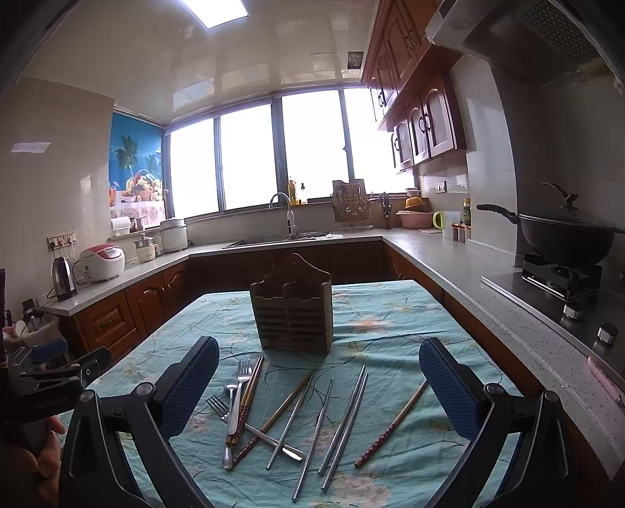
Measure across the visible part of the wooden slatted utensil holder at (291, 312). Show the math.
True size ~ 19.1 cm
Opposite edges: (289, 255), (293, 350)
Size in the image = sqrt((293 - 289)**2 + (350 - 255)**2) = 95 px
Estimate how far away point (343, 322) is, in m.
0.56
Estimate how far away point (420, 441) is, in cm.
21.6
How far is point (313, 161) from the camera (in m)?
2.13
